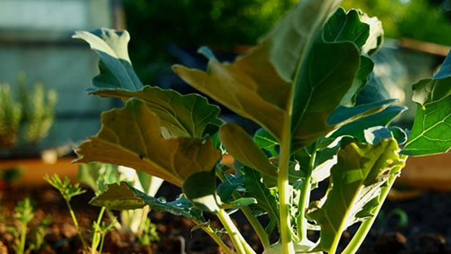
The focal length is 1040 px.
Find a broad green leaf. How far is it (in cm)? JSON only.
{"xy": [147, 145], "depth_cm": 88.7}
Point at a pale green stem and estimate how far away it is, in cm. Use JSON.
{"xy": [285, 189], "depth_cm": 91.0}
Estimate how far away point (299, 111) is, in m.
0.87
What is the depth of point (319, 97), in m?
0.87
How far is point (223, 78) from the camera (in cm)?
81.8
